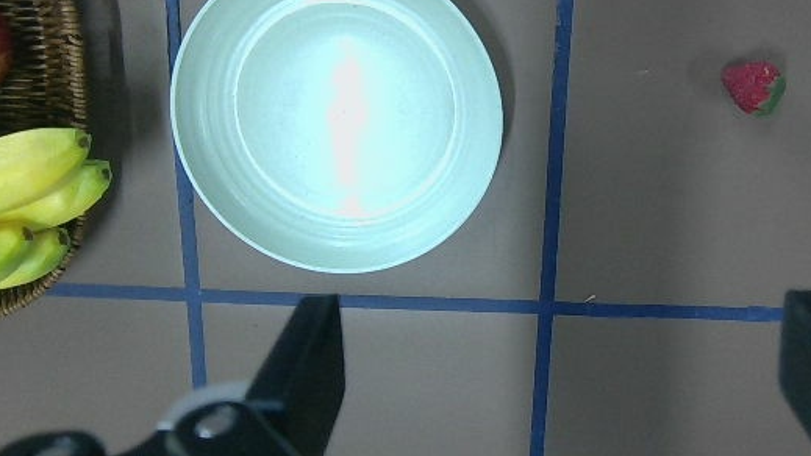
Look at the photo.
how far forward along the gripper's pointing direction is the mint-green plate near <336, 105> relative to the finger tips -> 0.295 m
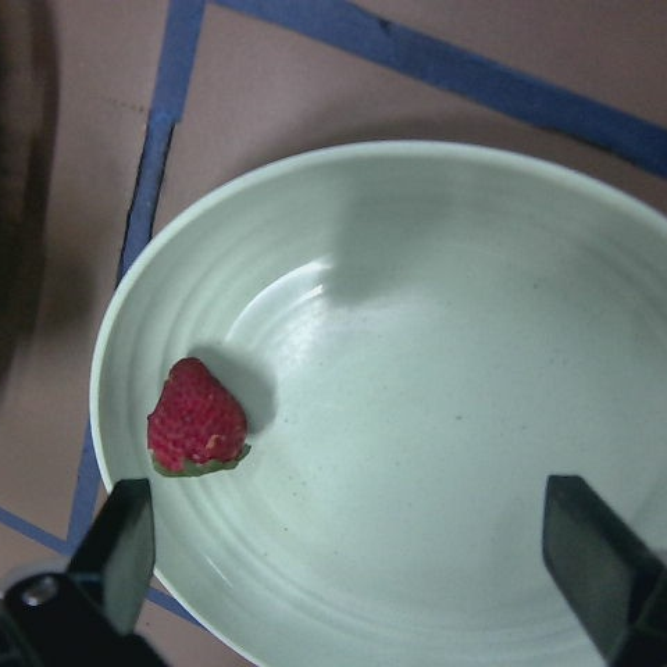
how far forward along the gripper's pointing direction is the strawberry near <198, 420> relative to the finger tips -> 0.031 m
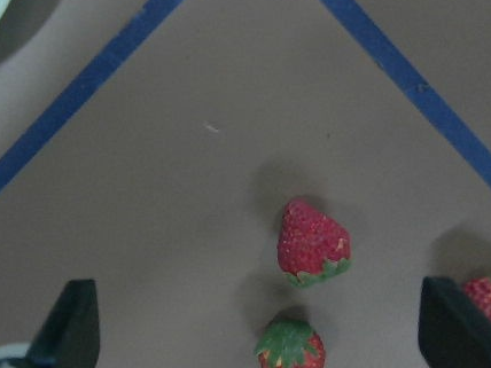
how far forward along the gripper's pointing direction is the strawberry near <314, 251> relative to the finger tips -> 0.061 m
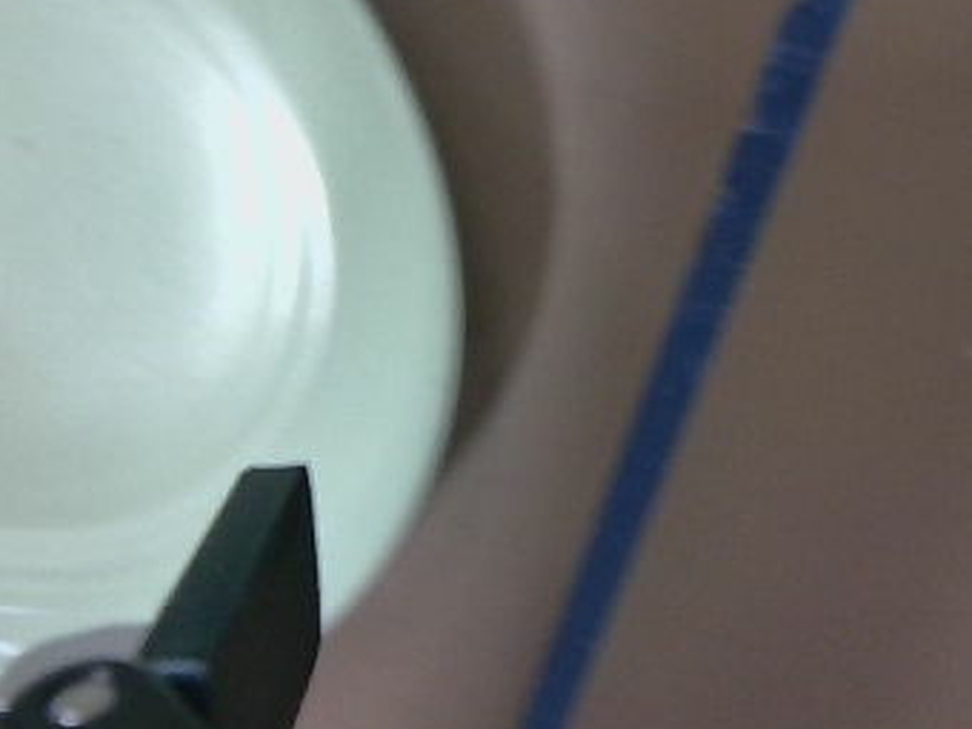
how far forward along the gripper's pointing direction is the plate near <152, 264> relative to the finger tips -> 0.081 m
